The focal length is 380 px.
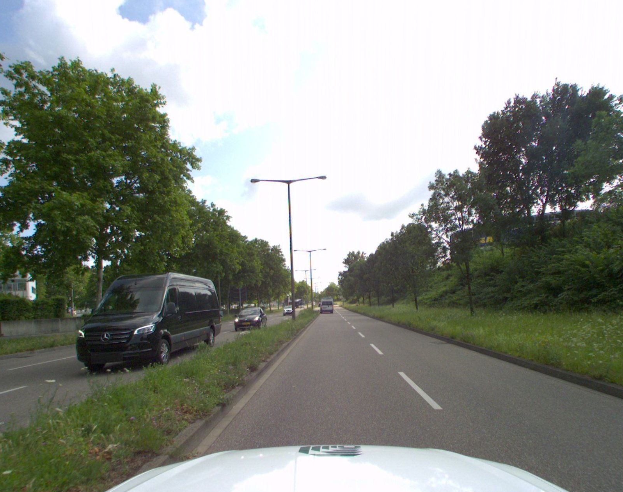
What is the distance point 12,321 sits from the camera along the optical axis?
2879 cm

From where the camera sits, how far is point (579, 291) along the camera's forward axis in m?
16.1

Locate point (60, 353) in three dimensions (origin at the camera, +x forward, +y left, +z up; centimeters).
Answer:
(1633, 1086, -461)

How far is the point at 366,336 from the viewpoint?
56.9 ft

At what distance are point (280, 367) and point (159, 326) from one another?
385 cm

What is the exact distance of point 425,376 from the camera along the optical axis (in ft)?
24.4

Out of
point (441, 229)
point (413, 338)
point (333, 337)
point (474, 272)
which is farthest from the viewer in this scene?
point (474, 272)

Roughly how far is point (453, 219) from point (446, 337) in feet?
40.5

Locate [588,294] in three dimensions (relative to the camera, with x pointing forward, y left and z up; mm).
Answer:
(14770, -11197, -1949)

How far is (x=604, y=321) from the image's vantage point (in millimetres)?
11621

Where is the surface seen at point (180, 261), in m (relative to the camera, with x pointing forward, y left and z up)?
(38.01, 12.85, -1.67)

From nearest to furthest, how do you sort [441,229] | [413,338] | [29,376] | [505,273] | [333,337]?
1. [29,376]
2. [413,338]
3. [333,337]
4. [441,229]
5. [505,273]

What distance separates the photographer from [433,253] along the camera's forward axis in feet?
75.5

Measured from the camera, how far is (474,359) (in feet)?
31.4

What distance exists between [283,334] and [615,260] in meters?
13.7

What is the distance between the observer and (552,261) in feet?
67.7

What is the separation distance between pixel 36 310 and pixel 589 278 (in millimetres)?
37363

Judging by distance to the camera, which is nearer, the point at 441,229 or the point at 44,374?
the point at 44,374

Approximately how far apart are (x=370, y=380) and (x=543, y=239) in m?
24.4

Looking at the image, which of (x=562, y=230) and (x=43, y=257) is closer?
(x=43, y=257)

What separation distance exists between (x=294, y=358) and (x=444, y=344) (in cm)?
611

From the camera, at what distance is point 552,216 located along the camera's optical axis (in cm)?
2610

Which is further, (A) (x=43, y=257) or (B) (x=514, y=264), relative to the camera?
(B) (x=514, y=264)
